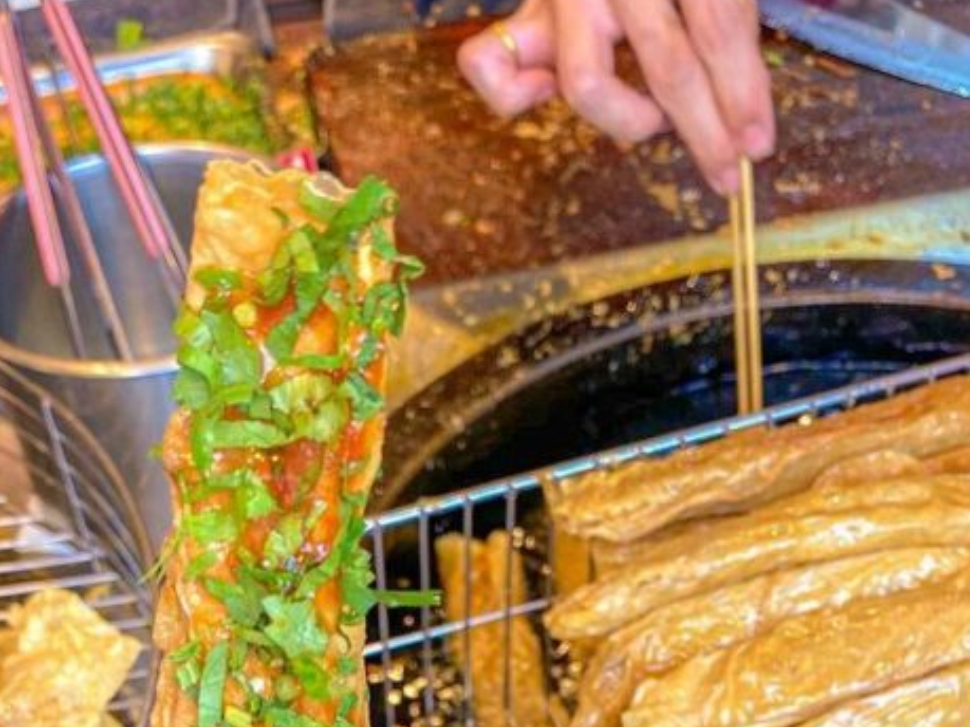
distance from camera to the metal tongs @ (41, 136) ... 83.1 centimetres
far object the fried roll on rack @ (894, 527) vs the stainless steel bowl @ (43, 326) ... the stainless steel bowl
